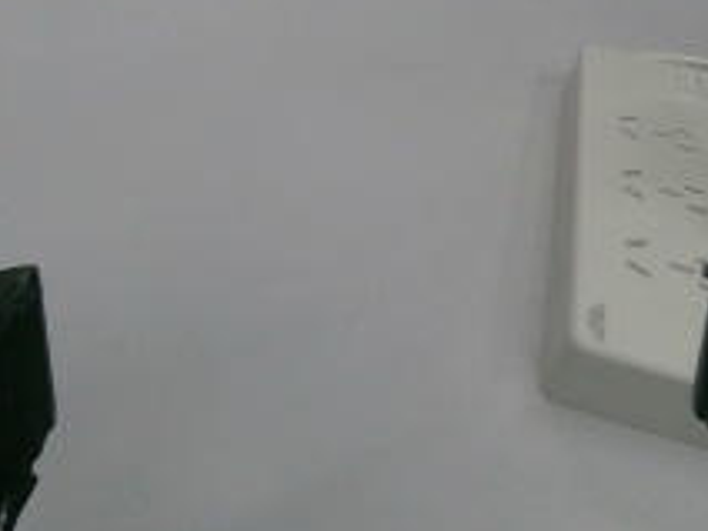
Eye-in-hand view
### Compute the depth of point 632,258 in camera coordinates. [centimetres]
~24.1 cm

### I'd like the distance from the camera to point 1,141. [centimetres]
~27.0 cm

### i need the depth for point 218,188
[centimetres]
~27.1 cm

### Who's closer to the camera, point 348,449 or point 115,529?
point 115,529

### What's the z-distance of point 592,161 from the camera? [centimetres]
~28.2 cm

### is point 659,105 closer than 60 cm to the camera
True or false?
true

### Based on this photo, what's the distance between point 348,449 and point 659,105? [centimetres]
~22.1 cm

